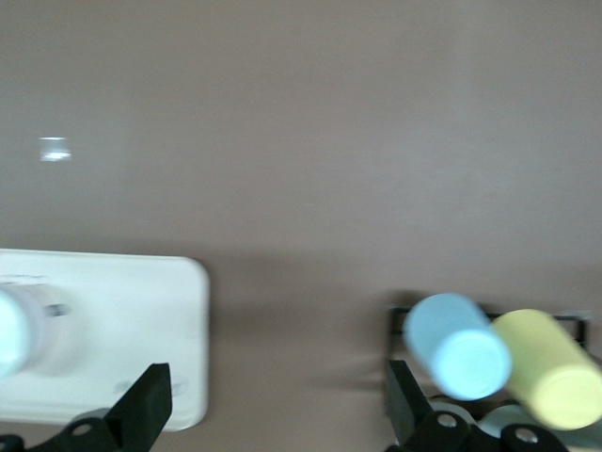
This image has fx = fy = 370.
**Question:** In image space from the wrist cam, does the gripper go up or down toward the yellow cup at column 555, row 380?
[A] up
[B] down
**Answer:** [B] down

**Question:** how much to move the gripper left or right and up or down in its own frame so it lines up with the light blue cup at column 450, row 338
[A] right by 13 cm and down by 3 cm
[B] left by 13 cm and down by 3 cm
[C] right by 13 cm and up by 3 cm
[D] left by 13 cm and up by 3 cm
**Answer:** [A] right by 13 cm and down by 3 cm

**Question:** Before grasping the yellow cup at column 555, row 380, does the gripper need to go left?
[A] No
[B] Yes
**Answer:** [A] No

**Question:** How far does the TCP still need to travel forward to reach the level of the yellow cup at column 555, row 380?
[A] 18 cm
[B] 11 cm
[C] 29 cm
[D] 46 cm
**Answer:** [B] 11 cm

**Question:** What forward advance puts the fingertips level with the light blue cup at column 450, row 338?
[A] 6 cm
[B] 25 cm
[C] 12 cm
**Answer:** [C] 12 cm

